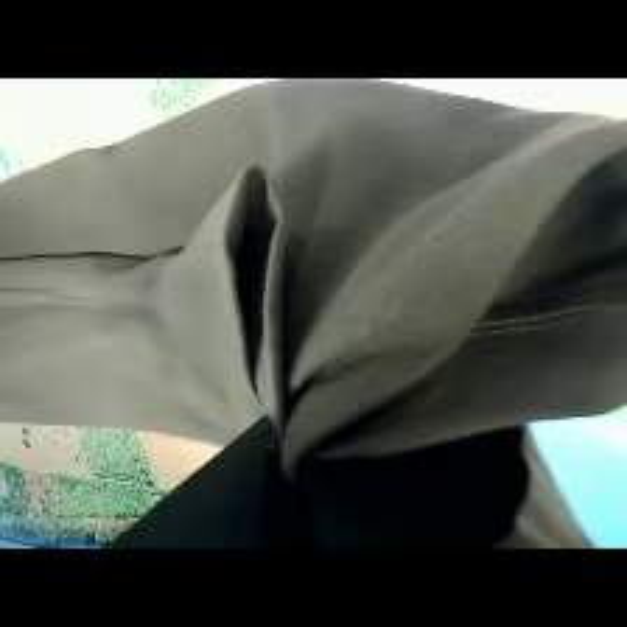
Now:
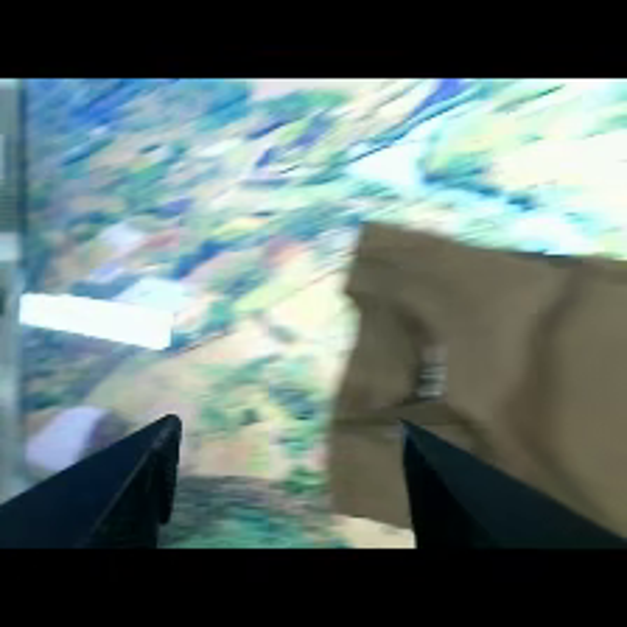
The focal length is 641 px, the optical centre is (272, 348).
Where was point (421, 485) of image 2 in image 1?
on the gripper
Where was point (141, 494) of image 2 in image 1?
on the gripper
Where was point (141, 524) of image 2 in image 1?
on the gripper
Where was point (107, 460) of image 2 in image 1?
on the gripper
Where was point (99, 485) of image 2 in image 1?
on the gripper
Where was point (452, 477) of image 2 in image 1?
on the gripper
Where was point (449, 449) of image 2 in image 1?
on the gripper
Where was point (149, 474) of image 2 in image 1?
on the gripper
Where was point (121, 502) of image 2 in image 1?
on the gripper
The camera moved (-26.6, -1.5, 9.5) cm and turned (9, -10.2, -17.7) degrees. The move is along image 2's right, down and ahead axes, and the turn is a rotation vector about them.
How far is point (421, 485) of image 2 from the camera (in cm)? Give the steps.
In image 1: it moves with the camera, so can't triangulate
Depth ≈ 14.6 cm
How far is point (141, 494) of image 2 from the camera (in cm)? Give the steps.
In image 1: it moves with the camera, so can't triangulate
Depth ≈ 13.6 cm
